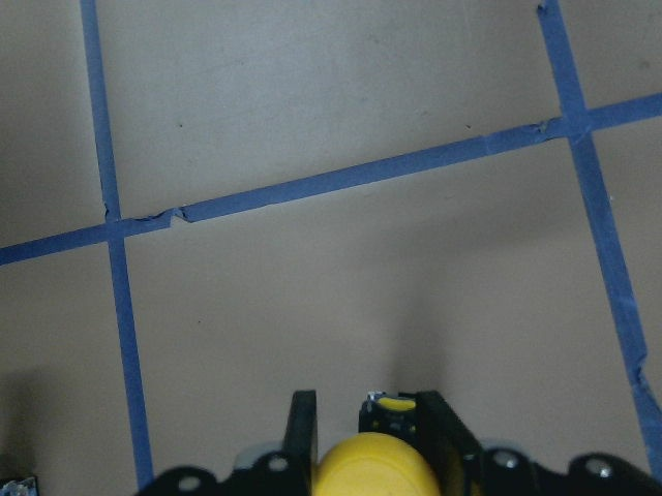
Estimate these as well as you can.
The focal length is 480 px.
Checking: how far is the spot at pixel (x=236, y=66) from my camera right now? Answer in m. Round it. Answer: Looks like 0.26 m.
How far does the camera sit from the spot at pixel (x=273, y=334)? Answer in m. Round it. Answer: Around 0.24 m.
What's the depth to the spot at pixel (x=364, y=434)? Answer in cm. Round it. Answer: Roughly 15 cm from the viewpoint.
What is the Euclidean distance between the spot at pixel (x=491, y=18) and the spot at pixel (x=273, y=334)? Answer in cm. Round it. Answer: About 19 cm, straight-line.
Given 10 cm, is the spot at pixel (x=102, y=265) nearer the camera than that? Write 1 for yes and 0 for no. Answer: 0
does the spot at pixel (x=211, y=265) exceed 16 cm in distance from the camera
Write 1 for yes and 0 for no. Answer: 1
